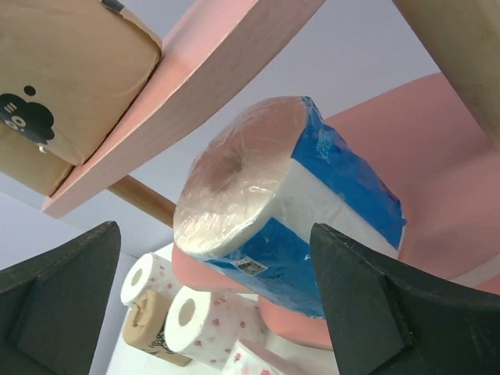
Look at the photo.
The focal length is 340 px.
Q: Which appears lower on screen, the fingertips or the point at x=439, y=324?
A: The point at x=439, y=324.
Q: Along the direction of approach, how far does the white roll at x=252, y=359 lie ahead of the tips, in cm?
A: Roughly 0.9 centimeters.
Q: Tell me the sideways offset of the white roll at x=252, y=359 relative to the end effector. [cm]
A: Right: 3.6 centimeters.
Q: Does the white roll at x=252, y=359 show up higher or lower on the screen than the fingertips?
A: Lower.
